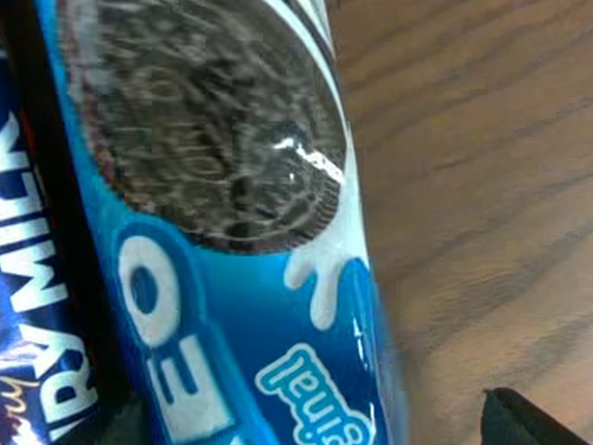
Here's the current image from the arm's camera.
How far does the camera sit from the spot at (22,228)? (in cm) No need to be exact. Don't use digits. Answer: nine centimetres
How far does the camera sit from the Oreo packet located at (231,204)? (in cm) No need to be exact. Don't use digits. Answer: seven centimetres
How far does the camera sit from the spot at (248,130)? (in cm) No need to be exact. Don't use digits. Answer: seven centimetres
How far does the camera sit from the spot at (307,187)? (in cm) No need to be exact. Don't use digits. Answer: seven centimetres
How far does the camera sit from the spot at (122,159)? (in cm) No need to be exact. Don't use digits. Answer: seven centimetres
